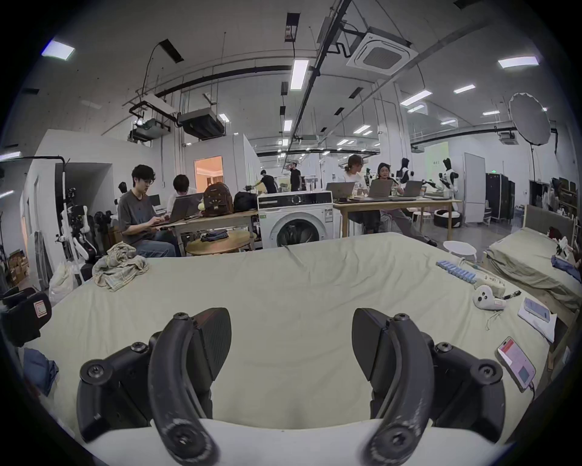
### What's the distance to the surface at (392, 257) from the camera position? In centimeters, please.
66.3 cm

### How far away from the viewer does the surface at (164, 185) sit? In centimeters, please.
470.0 cm

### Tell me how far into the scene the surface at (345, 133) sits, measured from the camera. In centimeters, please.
721.7 cm

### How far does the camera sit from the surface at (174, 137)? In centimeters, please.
444.8 cm

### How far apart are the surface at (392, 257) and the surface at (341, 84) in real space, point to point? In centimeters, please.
736.5 cm

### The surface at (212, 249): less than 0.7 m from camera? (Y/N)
N

